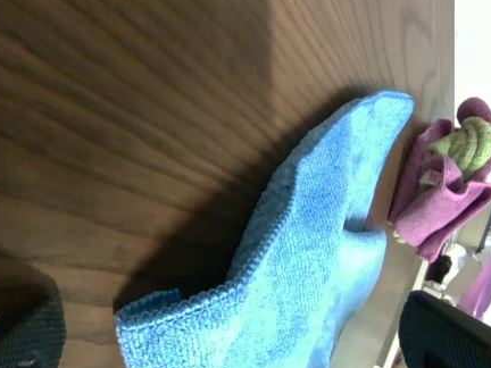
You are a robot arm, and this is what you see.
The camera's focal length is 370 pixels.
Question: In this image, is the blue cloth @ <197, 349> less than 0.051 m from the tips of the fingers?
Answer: Yes.

